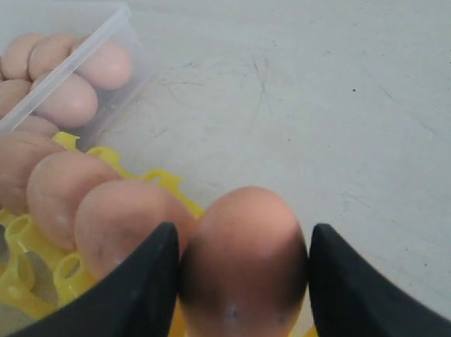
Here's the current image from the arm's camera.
sideways and vertical correction to aim the gripper at the brown egg seen at (23, 149)? (Unit: inches) Leave out the unit. Count right and down as positive.
Answer: -4.4, -0.2
sideways and vertical correction to aim the gripper at the box seen at (104, 13)? (Unit: inches) Leave out the unit. Use signs: + is right and down.
Answer: -4.2, -2.6
From the fingertips, how far forward (along the gripper axis) is the brown egg seen at (23, 149)? (Unit: inches) Leave out the unit.
Answer: 3.2
Report the distance the box seen at (104, 13) lies ahead of the fingertips along the gripper's heading. (Unit: inches) Leave out the unit.
Answer: 8.4
